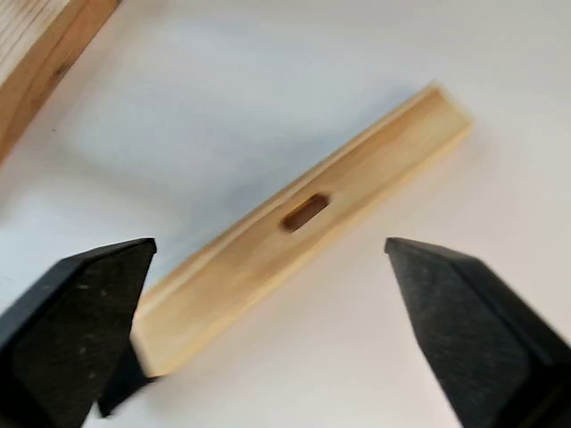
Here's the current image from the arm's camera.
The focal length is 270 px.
> Find the depth of the spot at (23, 159). Tell me briefly.
It's roughly 169 millimetres from the lens.
> how far away is the spot at (222, 411) from the camera in this shot
Tell me briefly.
127 millimetres.
> Please compute the straight-line distance between the spot at (102, 284) and the spot at (222, 411). Tell me briefly.
Estimated: 94 millimetres.
> Need depth of the spot at (102, 284) from the camera. Tell me briefly.
Looks like 70 millimetres.
> Is the spot at (186, 202) more distant from the camera than 80 millimetres?
Yes.
> How much more depth does the spot at (75, 28) have than the spot at (235, 304)? Tell me briefly.
45 millimetres.
> what depth is the spot at (560, 296) at
Tell me briefly.
The depth is 139 millimetres.
